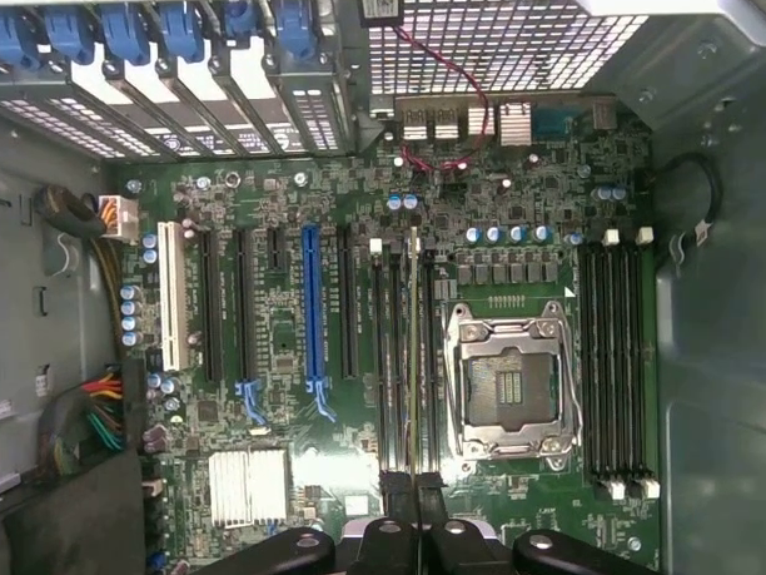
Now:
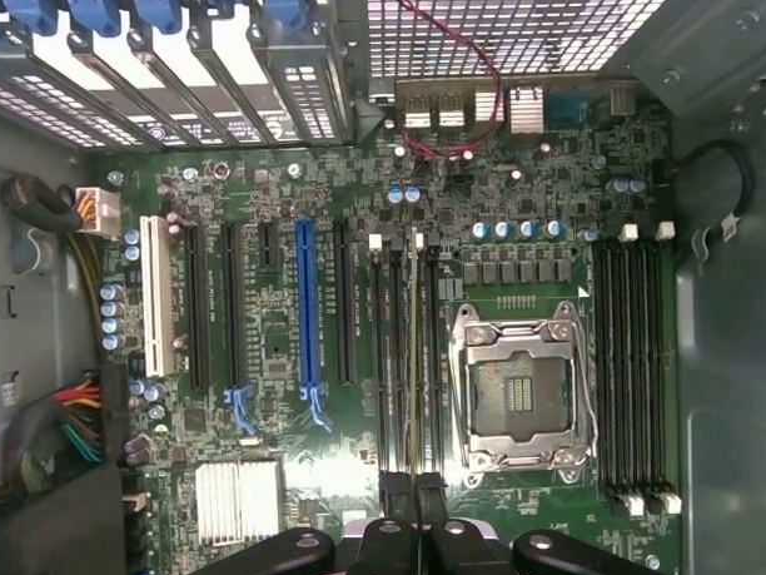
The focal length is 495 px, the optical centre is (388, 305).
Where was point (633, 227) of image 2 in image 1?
[615, 232]
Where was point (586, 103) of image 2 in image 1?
[571, 117]
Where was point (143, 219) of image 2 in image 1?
[160, 225]
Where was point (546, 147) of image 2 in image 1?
[534, 157]
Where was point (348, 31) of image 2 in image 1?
[351, 57]
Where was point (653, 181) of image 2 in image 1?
[635, 188]
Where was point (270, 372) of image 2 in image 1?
[278, 367]
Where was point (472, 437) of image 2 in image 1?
[466, 427]
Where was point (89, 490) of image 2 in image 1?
[113, 474]
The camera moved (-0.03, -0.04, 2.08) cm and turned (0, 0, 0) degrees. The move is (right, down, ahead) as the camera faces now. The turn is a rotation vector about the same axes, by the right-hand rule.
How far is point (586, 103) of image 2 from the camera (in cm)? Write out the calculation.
Match in image 1: (571, 117)
Lens distortion: small
Corrected for the turn = (571, 117) rotated by (0, 0, 0) degrees = (571, 117)
Parallax in x = 571 − 586 = -15 px
Pixels from centre = 571 − 388 = 183 px
Depth = (focal length × move right − pixels from centre × move ahead) ÷ parallax = (495 × (-0.03) − 183 × 2.08) ÷ (-15) = (-14.85 − 380.64) ÷ (-15) = -395.49 ÷ (-15) = 26.4 cm
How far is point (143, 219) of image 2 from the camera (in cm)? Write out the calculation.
Match in image 1: (160, 225)
Lens distortion: small
Corrected for the turn = (160, 225) rotated by (0, 0, 0) degrees = (160, 225)
Parallax in x = 160 − 143 = 17 px
Pixels from centre = 160 − 388 = -228 px
Depth = (focal length × move right − pixels from centre × move ahead) ÷ parallax = (495 × (-0.03) − (-228) × 2.08) ÷ 17 = (-14.85 − (-474.24)) ÷ 17 = 459.39 ÷ 17 = 27.0 cm
